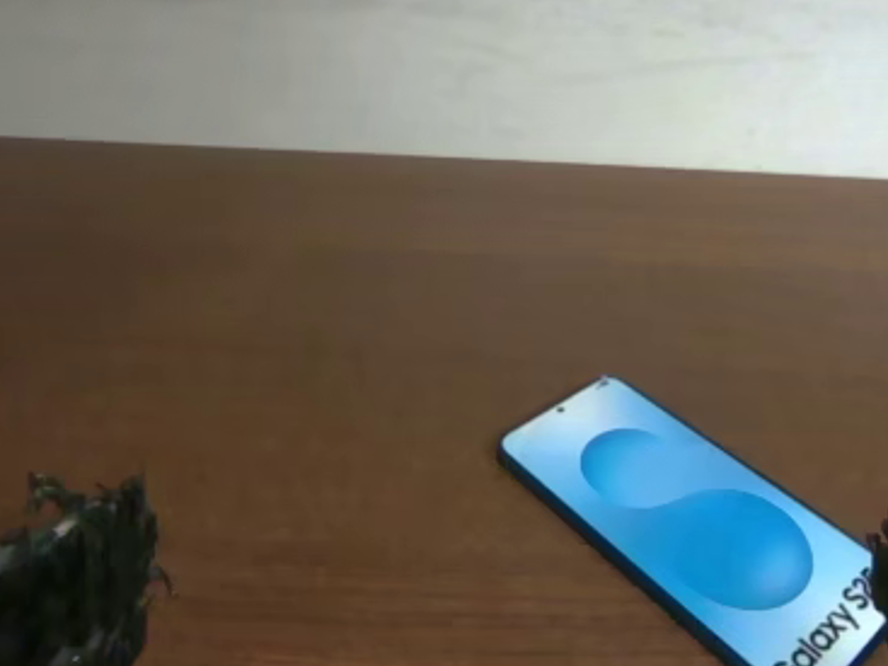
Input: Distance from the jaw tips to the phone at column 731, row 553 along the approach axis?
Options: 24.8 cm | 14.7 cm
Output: 14.7 cm
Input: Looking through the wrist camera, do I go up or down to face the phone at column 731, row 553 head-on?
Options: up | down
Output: down
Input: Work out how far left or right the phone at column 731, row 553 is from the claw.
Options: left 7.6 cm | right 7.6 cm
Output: right 7.6 cm
